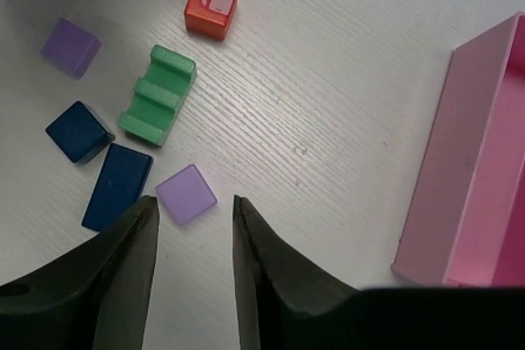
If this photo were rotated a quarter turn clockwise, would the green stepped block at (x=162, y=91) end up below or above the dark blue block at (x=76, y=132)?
below
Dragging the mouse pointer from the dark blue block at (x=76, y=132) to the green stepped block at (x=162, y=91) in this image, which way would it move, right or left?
right
